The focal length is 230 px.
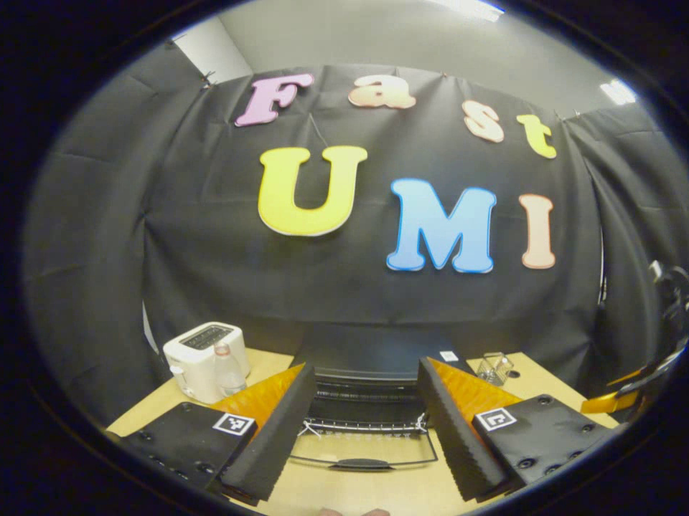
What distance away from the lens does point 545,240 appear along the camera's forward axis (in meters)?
0.62

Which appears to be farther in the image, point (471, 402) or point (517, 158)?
point (517, 158)

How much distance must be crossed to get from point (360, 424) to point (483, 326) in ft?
1.82

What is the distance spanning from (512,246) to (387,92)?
0.82 metres

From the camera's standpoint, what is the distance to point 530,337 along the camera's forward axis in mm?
641

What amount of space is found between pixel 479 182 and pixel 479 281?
1.285 ft

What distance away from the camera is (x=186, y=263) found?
691 mm

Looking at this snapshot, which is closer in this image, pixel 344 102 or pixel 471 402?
pixel 471 402

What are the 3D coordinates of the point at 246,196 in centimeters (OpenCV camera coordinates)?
(-33.5, -23.9, 70.4)

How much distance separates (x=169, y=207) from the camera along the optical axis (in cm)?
67.9

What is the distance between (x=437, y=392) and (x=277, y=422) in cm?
8.2

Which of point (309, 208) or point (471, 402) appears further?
point (309, 208)

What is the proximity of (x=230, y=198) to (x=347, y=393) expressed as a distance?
760mm

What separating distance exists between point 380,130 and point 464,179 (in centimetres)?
35.2

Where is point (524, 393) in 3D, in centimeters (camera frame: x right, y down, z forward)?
(50.9, 44.7, 38.8)

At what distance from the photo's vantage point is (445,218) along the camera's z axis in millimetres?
663

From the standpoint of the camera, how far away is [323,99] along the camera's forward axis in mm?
695

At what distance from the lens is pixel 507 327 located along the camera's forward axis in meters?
0.65

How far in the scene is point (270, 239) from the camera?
0.70 meters

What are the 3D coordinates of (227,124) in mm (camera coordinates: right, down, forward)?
(-498, -632, 710)

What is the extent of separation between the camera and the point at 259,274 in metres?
0.70
